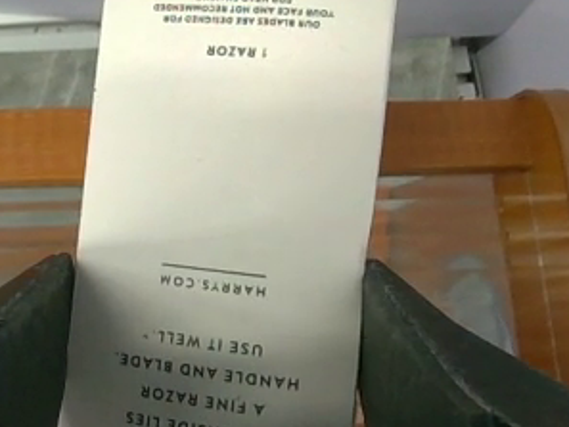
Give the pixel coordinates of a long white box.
(242, 167)
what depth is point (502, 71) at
roughly 55.1 cm
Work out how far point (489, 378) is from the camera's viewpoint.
roughly 8.9 cm
